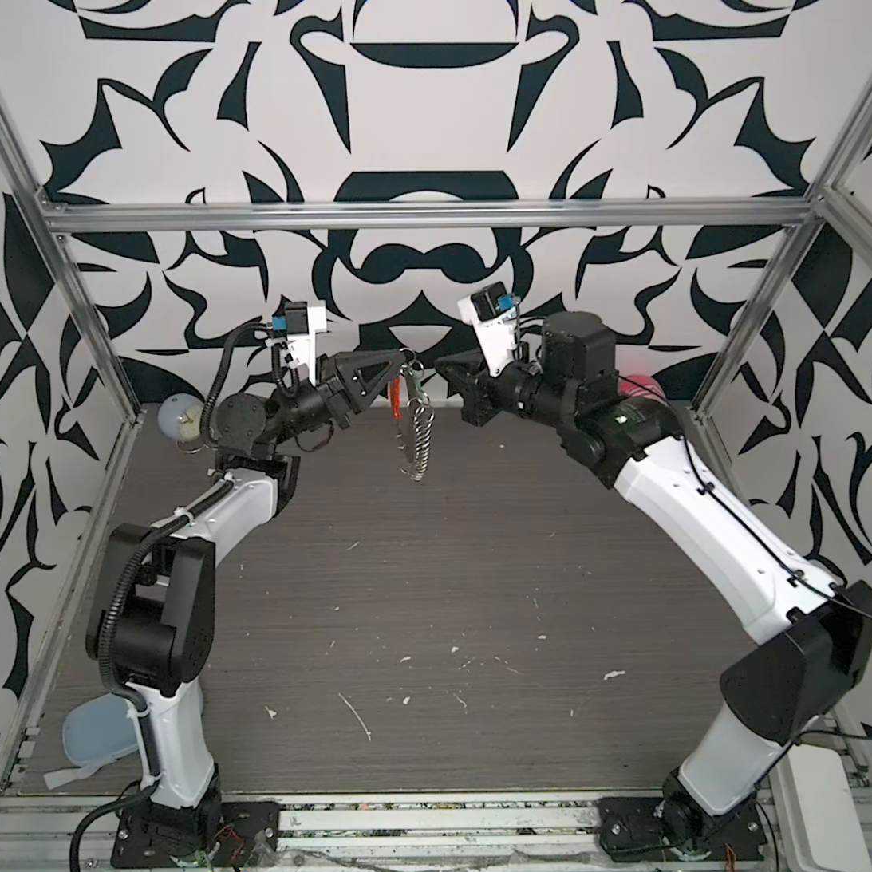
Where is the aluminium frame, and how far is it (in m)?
(57, 219), 0.956 m
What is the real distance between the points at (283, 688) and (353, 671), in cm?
10.4
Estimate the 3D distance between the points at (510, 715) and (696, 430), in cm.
73.7
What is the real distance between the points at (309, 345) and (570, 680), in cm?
60.8
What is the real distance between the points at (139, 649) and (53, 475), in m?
0.630
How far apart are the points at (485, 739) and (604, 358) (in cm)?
55.3
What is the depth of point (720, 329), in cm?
116.0
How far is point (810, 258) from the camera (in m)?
0.998
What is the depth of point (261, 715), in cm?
85.6
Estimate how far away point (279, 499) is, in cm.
72.5
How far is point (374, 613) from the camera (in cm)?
95.4
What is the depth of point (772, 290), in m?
1.052
